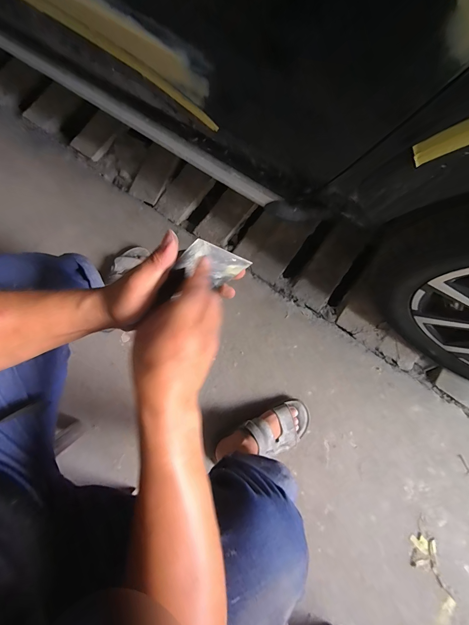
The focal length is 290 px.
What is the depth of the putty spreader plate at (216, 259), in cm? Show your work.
Endpoints: (182, 252), (236, 277)
Actual size ≈ 6.5 cm
Size in the image = sqrt((236 - 182)^2 + (277 - 252)^2) = 60 px
Depth = focal length * actual size / size in the image = 290 * 6.5 / 60 = 31.4 cm
